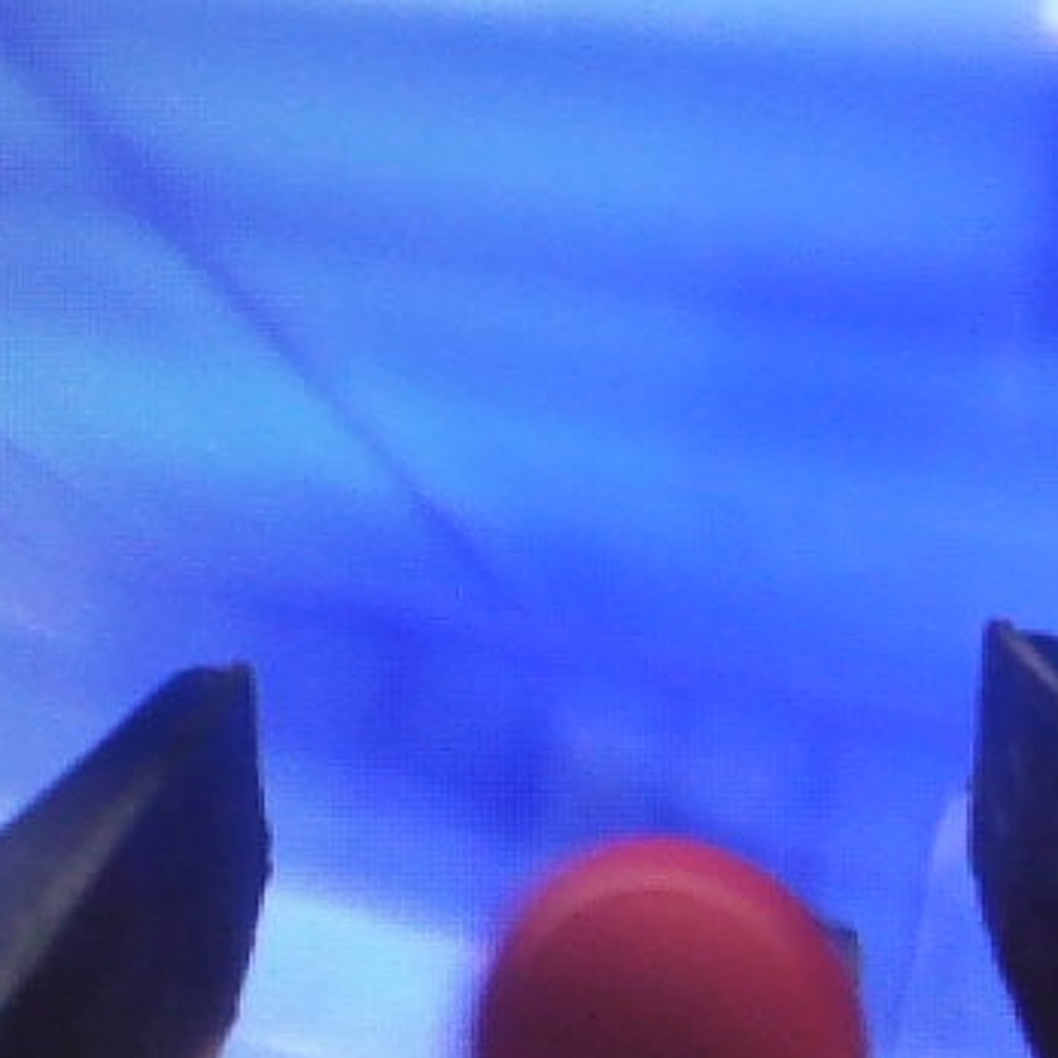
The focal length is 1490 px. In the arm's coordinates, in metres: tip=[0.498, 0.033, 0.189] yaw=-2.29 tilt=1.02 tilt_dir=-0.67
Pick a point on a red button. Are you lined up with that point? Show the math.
Red button: at (661, 986)
Where the gripper would land if it went straight down: (661, 924)
Gap right in the picture ~ 0.000 m
Gap up in the picture ~ -0.005 m
Picture right, in the arm's axes = (cos(yaw), sin(yaw)) = (cos(-2.29), sin(-2.29)) = (-0.659, -0.752)
Picture up, in the arm's axes = (-sin(yaw), cos(yaw)) = (0.752, -0.659)
Move = gap right * picture right + gap up * picture up = 0.000 * (-0.659, -0.752) + (-0.005) * (0.752, -0.659) = (-0.004, 0.003) m
New position = tip + move = (0.498, 0.033) + (-0.004, 0.003) = (0.494, 0.036) m
Distance to move = sqrt((-0.004)**2 + 0.003**2) = 0.005 m
Lined up (within 0.02 m)? 0.005 < 0.02, so yes
